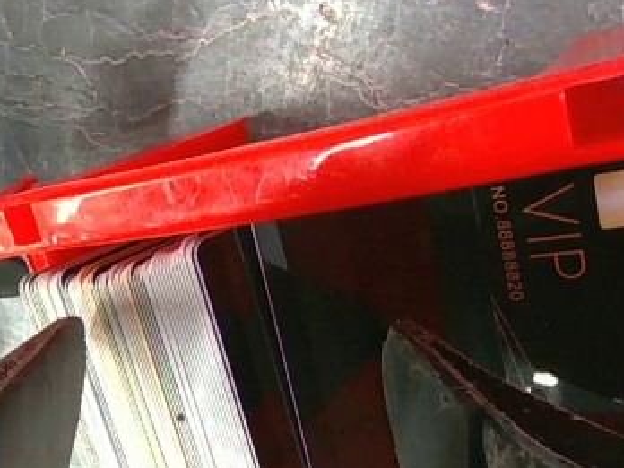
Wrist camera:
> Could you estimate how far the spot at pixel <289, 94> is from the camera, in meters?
0.175 m
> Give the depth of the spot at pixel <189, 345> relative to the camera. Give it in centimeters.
13.9 cm
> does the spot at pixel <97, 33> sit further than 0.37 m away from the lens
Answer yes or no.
no
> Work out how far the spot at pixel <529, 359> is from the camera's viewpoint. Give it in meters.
0.155 m
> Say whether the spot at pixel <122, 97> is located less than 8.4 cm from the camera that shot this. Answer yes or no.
no
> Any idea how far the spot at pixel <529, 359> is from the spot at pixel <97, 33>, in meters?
0.139 m
